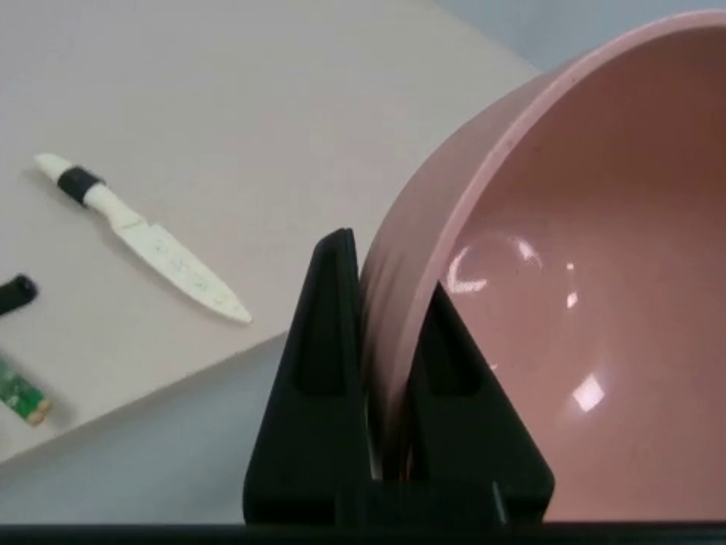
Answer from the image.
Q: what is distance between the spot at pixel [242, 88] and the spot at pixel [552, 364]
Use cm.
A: 42.4 centimeters
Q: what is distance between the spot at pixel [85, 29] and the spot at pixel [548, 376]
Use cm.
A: 56.8 centimeters
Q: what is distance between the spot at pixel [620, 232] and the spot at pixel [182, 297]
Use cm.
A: 22.5 centimeters
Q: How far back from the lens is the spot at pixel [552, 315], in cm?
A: 16.4 centimeters
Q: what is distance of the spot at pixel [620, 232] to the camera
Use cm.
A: 15.8 centimeters
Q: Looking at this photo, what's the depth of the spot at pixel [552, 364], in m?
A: 0.164 meters
